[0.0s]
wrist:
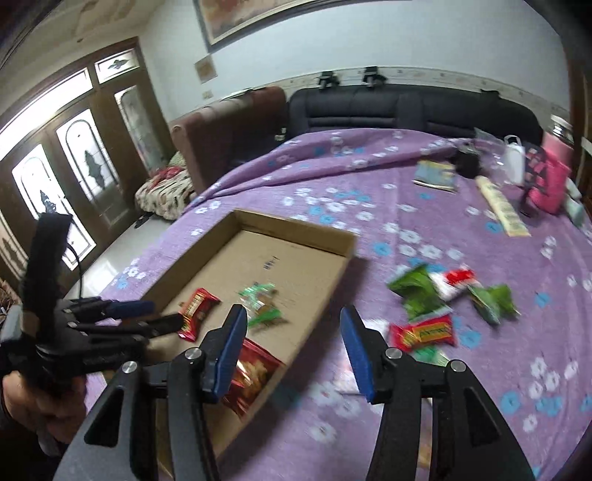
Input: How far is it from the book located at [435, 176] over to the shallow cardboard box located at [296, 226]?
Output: 28.6 centimetres
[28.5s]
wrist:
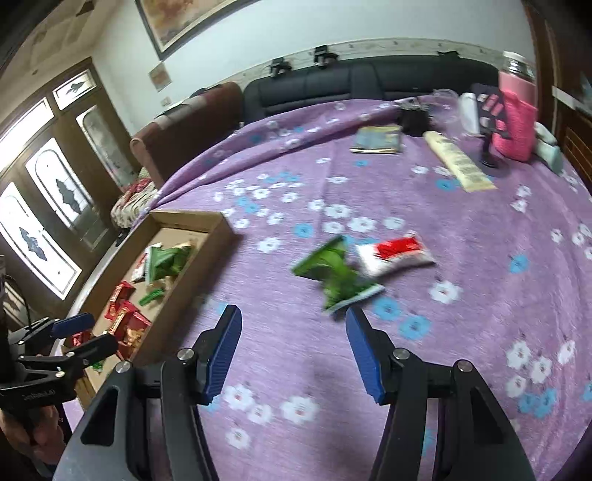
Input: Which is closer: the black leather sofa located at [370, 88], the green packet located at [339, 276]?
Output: The green packet
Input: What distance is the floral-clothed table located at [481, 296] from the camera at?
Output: 13.6 centimetres
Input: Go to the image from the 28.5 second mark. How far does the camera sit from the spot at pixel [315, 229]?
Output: 24.2 centimetres
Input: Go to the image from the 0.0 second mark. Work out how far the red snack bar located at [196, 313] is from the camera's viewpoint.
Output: 23.4 centimetres
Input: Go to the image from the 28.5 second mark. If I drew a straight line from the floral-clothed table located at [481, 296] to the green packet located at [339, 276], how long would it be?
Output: 12.4 centimetres
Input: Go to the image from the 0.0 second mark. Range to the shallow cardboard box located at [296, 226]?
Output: 28.4 centimetres
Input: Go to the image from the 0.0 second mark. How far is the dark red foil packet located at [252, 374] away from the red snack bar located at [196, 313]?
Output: 11.2 centimetres
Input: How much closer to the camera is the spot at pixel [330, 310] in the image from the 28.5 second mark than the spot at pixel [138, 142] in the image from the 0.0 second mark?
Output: 212.8 centimetres
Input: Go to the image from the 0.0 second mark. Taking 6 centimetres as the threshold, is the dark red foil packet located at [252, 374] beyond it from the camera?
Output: Yes
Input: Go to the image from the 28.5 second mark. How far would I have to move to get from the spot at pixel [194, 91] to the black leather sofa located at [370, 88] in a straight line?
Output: 163.1 centimetres
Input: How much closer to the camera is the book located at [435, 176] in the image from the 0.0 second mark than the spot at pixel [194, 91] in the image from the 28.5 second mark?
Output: 128.3 centimetres
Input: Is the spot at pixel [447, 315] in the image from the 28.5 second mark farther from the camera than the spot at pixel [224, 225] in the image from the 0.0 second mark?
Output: No
